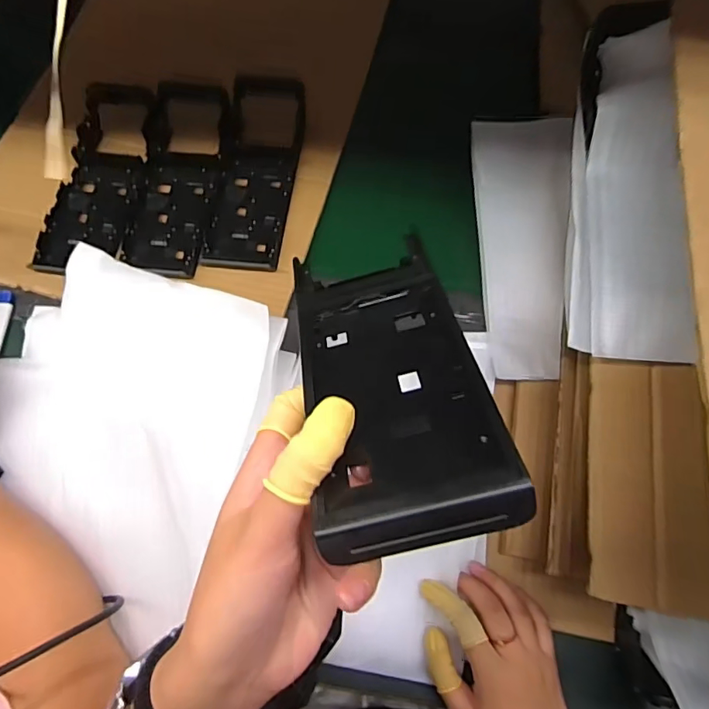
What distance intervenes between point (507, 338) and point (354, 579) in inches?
12.39

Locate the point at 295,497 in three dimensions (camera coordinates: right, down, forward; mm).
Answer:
(-21, 52, 179)

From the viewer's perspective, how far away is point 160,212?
1.717 ft

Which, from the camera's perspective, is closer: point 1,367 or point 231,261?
point 1,367

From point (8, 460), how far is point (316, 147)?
1.412 feet

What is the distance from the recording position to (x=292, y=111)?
1.773 feet

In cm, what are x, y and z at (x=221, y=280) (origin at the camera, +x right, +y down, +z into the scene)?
(-13.1, -7.3, 49.2)

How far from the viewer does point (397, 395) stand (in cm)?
21.5

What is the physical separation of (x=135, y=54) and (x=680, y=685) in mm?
825

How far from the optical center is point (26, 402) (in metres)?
0.39

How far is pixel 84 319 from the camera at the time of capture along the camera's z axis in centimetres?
40.6

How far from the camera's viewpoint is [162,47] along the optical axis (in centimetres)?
63.9

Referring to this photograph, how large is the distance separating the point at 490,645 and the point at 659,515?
0.14 m

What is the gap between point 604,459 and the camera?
339 millimetres

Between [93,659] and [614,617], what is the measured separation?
14.44 inches

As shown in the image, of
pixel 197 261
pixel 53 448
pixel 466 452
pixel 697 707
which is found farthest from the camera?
pixel 197 261

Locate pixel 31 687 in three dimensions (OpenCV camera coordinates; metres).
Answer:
(-0.191, 0.197, 0.289)

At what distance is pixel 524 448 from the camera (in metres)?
0.42

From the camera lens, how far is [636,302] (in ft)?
1.13

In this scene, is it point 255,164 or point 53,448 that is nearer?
point 53,448

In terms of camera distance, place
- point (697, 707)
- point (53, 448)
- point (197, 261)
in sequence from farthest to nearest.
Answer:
point (197, 261) > point (53, 448) > point (697, 707)

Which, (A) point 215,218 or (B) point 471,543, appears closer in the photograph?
(B) point 471,543

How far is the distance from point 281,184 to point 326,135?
3.46 inches
